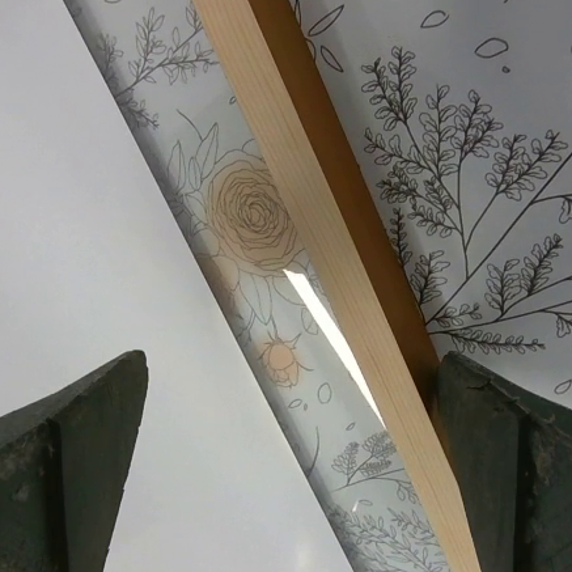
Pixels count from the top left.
how far ahead along the gripper direction is the white sheet at (x=38, y=259)
No need to be exact.
Answer:
9 cm
Tell me the sideways distance I'd have to cover to line up with the white sheet at (x=38, y=259). No need to be exact.
Answer:
12 cm left
